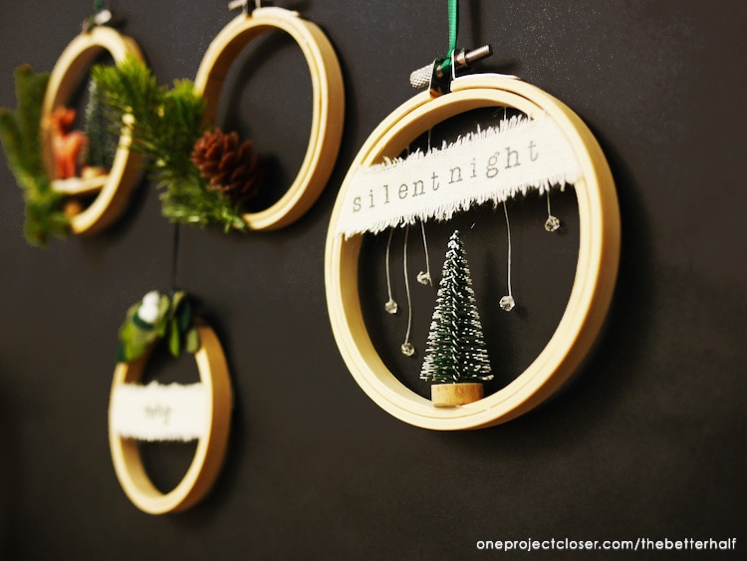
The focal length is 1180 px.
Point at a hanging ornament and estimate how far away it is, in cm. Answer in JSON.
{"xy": [168, 403], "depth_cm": 45.1}
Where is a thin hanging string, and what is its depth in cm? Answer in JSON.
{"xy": [406, 343], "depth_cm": 38.3}
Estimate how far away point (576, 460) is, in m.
0.346
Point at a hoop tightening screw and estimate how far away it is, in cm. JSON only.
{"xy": [445, 78], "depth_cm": 37.0}
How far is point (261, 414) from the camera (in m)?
0.429
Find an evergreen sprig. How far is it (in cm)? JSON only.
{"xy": [167, 140], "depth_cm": 43.6}
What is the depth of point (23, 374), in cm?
54.7
